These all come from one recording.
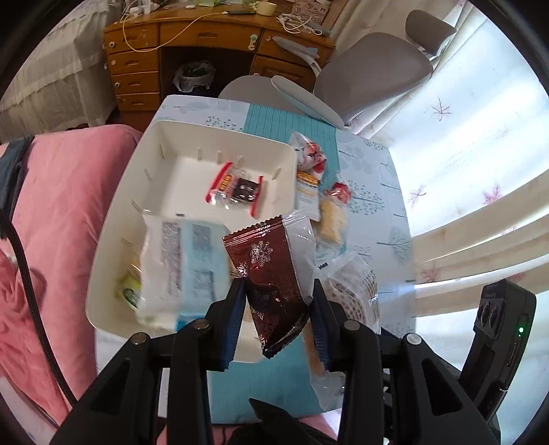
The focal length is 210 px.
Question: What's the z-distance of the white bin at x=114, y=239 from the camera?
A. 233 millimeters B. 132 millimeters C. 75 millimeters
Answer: A

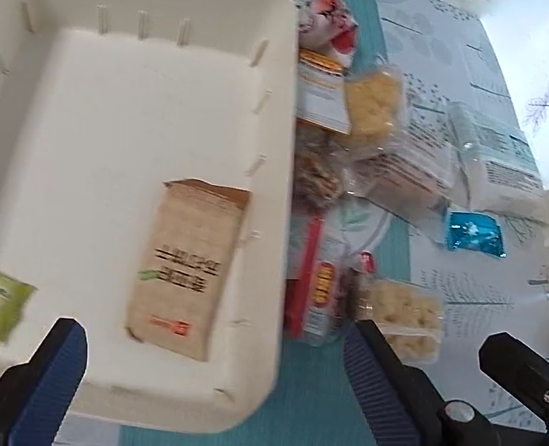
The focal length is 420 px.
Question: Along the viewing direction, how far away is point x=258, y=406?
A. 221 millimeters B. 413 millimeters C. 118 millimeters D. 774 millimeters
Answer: A

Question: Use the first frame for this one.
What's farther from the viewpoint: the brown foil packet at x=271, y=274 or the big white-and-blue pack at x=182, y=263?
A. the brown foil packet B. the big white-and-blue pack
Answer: B

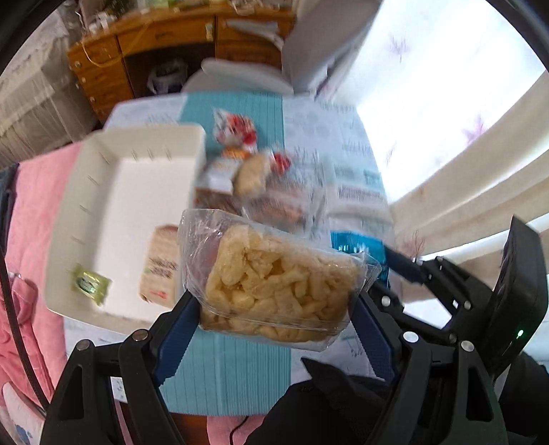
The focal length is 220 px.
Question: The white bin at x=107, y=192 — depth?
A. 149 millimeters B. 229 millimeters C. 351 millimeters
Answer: C

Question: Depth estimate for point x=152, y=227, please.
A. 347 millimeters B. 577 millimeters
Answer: A

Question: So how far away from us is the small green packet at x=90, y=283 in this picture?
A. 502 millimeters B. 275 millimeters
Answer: B

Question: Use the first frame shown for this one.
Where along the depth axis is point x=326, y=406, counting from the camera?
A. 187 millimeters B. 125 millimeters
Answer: B

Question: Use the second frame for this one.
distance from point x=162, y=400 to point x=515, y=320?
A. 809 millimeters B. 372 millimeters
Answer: B

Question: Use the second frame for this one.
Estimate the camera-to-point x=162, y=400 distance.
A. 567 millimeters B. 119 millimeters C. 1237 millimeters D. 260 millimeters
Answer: D

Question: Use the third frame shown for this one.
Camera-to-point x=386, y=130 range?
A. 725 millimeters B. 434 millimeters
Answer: B

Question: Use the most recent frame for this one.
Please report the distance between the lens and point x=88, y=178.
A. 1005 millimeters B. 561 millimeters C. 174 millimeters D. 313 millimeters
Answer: D

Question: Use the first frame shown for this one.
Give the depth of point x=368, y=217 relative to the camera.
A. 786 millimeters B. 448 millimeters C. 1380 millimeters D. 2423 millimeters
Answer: B

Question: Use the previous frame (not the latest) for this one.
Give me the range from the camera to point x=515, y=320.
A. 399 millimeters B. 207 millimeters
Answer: A

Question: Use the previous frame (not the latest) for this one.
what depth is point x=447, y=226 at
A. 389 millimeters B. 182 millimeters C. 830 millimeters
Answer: A

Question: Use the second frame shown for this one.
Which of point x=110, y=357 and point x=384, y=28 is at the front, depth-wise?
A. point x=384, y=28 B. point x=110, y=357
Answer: B

